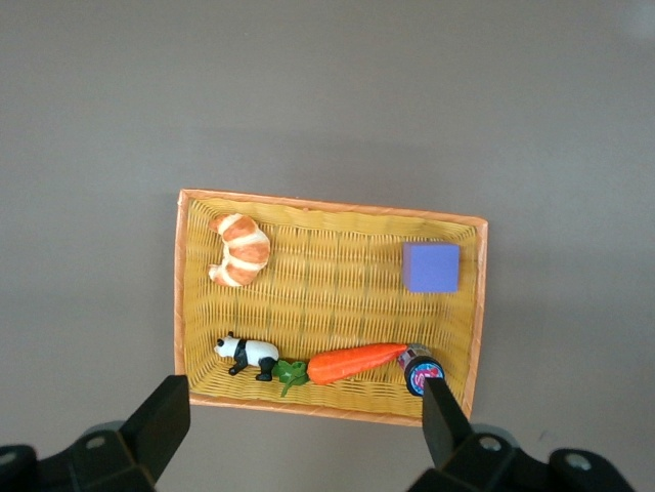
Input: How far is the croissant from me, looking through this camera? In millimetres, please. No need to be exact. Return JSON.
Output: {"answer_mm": 518}
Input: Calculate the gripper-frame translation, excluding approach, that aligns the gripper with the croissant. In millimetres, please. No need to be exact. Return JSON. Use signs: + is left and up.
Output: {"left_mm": 99, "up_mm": 37}
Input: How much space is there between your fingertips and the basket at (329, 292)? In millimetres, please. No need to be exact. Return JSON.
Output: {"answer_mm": 406}
